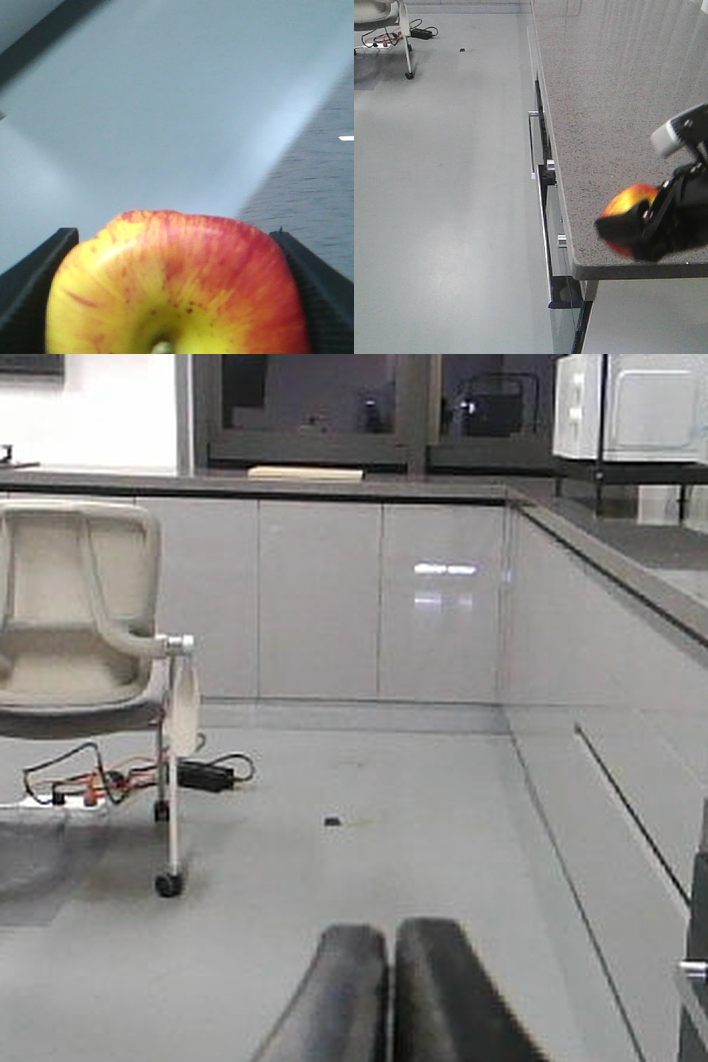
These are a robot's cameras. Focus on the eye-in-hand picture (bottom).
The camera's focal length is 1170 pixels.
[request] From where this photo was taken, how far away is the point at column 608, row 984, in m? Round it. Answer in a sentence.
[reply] I'd estimate 2.2m.
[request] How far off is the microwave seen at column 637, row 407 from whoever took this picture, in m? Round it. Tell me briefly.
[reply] About 2.6m from the camera.
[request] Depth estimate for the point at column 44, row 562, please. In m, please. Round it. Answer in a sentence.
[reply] The depth is 2.5m.
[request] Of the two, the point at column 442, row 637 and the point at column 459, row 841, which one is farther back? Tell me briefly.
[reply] Probably the point at column 442, row 637.
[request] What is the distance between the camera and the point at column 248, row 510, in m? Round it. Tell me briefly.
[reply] Estimated at 3.9m.
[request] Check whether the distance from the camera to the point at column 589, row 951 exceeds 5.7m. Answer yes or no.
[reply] No
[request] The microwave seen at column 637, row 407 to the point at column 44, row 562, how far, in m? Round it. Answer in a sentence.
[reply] It's about 1.3m.
